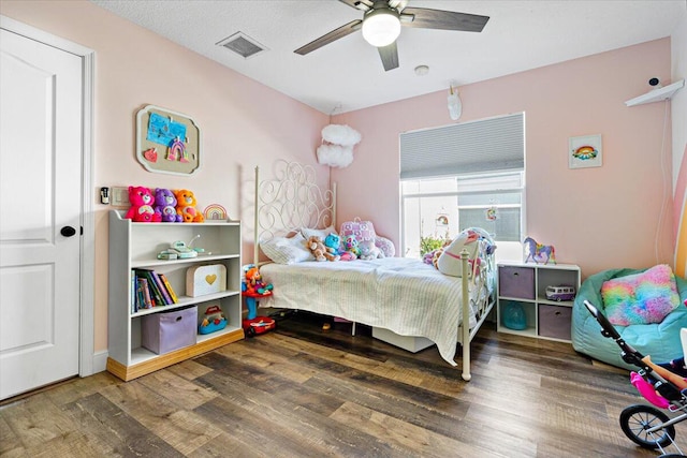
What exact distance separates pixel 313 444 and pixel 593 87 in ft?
11.4

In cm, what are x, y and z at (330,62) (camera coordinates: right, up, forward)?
(-12, 153, 286)

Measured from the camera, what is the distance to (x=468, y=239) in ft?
7.46

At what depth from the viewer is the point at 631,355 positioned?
4.29ft

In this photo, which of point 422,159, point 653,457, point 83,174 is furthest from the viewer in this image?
point 422,159

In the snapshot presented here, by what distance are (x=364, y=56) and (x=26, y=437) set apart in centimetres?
326

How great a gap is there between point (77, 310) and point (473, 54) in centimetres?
359

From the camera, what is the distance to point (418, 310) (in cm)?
216

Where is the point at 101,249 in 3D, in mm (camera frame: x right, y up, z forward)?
(-1648, -139, 2119)

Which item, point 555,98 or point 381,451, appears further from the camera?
point 555,98

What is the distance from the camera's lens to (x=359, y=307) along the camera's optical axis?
2.47 meters

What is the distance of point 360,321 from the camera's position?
2.45m

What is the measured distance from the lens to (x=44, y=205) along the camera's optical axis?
1.90 meters

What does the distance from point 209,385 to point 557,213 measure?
3.18 m

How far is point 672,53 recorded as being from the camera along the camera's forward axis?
2.45 metres

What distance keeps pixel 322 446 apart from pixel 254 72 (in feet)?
10.2

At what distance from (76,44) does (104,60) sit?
0.16 meters

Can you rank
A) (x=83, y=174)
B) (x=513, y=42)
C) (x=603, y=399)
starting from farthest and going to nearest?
(x=513, y=42) > (x=83, y=174) > (x=603, y=399)

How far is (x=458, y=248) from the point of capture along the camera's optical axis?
7.48 feet

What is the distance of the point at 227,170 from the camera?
115 inches

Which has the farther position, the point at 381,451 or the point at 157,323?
the point at 157,323

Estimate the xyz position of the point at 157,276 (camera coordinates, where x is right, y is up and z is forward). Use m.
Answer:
(-1.31, -0.33, 2.19)
